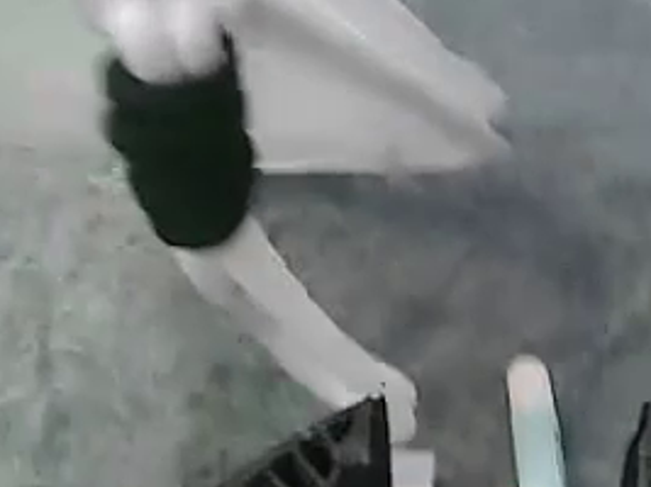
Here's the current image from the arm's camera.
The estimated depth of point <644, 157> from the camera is 36.0 cm.
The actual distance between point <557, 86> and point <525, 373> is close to 14.2 cm.
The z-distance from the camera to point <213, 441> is 29.7 cm.
